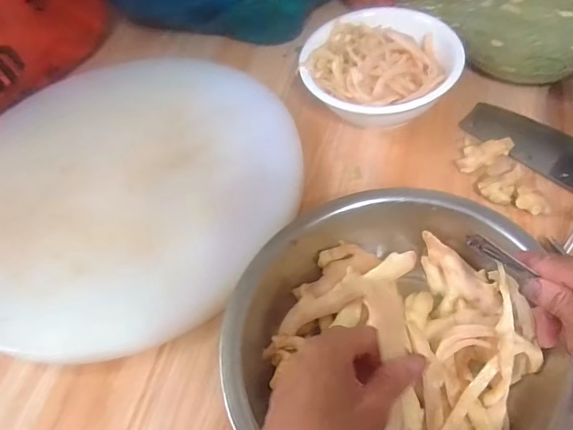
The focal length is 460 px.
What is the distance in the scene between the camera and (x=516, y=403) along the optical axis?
0.339 m

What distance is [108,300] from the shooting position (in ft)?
1.643

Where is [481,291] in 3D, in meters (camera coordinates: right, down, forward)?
(0.177, 0.069, 0.384)

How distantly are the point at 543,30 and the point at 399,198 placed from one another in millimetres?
278

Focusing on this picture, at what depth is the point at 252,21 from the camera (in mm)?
695

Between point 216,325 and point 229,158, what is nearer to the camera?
point 216,325

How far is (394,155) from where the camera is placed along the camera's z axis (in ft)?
1.766

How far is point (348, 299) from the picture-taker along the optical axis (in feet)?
1.387

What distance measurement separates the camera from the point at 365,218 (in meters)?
0.462

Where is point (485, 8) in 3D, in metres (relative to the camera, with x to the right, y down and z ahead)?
(0.240, -0.245, 0.541)

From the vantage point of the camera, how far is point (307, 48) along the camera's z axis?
0.602m

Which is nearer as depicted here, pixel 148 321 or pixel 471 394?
pixel 471 394

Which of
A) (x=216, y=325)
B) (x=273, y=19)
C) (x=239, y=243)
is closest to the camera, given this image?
(x=216, y=325)

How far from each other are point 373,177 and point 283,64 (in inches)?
9.58

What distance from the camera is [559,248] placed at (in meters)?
0.426

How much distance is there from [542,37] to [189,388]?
0.534m

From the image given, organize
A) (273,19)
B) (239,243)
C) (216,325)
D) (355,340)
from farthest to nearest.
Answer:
(273,19) → (239,243) → (216,325) → (355,340)

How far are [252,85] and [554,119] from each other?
0.373m

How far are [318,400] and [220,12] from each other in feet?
1.943

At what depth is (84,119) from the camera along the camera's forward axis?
1.954ft

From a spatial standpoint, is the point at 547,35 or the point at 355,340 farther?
the point at 547,35

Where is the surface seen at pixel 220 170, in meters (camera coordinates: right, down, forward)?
(-0.071, -0.049, 0.563)

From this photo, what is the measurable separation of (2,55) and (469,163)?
21.78 inches
